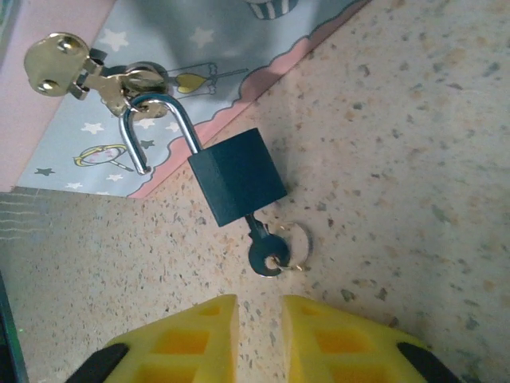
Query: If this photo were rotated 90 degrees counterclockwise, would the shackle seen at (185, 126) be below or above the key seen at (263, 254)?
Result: Below.
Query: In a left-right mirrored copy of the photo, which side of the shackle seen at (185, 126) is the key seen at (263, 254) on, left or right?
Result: Left.
